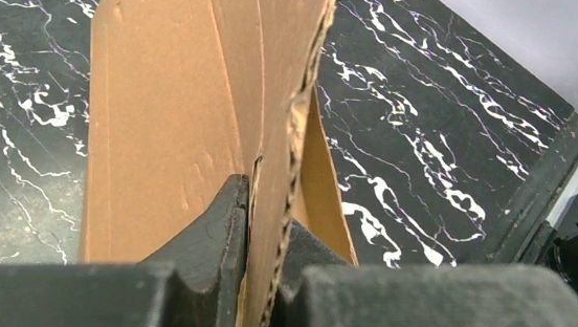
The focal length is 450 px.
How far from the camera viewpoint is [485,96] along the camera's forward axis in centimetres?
56.3

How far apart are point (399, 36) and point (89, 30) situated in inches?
14.47

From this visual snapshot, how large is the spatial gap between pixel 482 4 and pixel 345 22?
22.5 cm

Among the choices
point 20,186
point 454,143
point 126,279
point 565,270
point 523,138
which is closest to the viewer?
point 126,279

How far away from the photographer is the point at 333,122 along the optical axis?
458mm

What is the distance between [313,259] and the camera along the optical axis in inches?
3.26

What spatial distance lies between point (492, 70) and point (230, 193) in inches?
22.18

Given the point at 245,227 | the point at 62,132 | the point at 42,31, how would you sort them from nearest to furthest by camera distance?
the point at 245,227
the point at 62,132
the point at 42,31

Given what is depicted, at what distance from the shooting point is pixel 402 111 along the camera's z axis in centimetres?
50.0

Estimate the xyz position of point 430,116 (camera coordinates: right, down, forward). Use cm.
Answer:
(15.7, -5.2, 51.1)

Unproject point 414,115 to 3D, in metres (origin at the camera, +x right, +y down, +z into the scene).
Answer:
(0.136, -0.053, 0.502)

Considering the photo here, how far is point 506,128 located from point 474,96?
5.1 cm

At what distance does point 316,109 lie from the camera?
17.73 inches

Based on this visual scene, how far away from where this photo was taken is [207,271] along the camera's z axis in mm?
74

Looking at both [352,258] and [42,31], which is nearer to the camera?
[352,258]

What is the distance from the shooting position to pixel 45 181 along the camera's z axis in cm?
33.1

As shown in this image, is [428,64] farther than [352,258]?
Yes

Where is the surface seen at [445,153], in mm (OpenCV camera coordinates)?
(164, -11, 487)

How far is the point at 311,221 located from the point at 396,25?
0.32 metres

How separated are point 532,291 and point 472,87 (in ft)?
1.90

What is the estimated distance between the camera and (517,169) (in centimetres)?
51.1

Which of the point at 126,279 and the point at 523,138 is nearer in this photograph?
the point at 126,279

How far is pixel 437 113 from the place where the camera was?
51.6 centimetres
